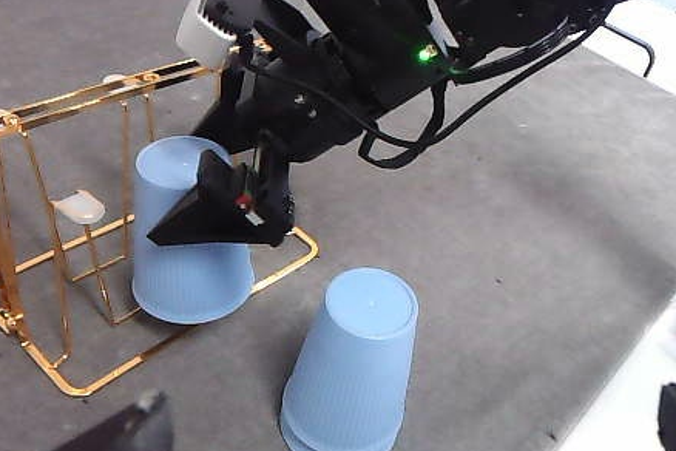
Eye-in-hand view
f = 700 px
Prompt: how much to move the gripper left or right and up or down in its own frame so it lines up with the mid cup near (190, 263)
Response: Left 15.0 cm, down 10.4 cm.

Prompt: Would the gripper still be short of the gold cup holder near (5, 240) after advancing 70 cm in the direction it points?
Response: No.

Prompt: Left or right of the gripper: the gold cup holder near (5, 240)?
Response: Left.

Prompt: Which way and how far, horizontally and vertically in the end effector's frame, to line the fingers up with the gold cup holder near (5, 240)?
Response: Left 25.5 cm, down 8.1 cm.

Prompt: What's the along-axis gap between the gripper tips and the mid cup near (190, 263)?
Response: 32.1 cm.

